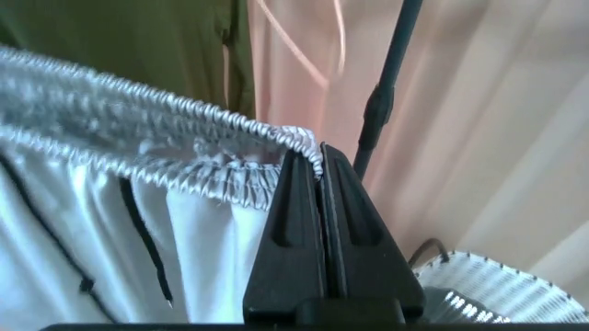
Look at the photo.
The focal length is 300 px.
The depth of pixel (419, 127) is 0.703 m.
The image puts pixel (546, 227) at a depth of 0.670 m.
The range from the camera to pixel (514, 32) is 0.535 m.
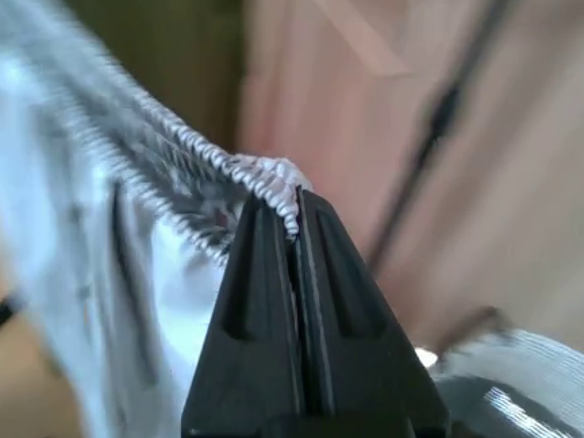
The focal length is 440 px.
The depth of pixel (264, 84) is 0.798 m.
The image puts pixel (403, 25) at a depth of 0.664 m.
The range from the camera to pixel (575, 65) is 0.639 m.
